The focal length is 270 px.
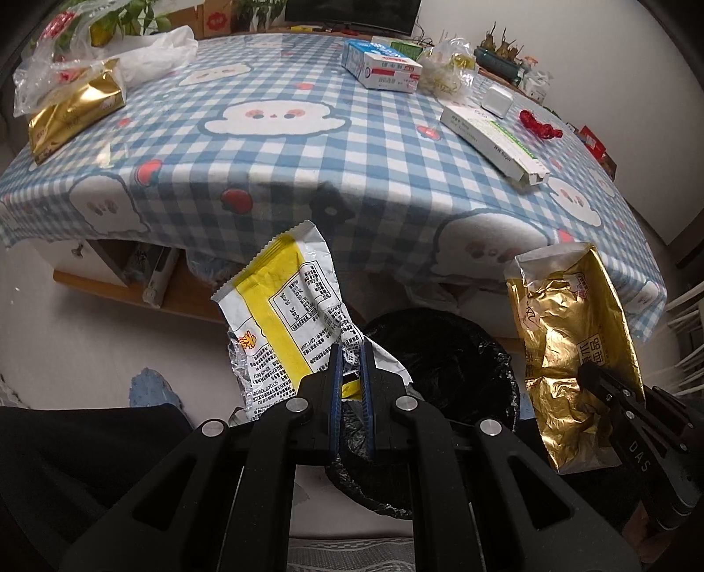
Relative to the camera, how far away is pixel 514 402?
312mm

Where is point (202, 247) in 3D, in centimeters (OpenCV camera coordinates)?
(-12.7, -3.6, 20.8)

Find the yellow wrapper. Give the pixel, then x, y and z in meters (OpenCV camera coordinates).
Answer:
(291, 315), at (-0.030, 0.013, 0.134)

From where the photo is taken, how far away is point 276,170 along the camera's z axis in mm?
154

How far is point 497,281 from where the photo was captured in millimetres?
227

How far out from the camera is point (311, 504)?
0.416m

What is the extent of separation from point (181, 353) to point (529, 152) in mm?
687

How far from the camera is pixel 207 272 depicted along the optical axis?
382 millimetres

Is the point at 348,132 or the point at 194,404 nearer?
the point at 348,132

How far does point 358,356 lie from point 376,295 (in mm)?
266

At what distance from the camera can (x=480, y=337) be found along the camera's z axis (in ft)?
1.139

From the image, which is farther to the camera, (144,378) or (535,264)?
(144,378)

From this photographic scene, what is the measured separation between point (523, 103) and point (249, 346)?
2.392 ft

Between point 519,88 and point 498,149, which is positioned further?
point 519,88

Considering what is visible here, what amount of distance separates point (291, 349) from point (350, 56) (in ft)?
1.169

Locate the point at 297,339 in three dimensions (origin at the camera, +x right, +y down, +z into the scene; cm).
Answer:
(-2.6, 2.5, 13.1)

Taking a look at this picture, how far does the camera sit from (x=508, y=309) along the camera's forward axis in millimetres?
361

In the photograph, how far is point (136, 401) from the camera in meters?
0.394
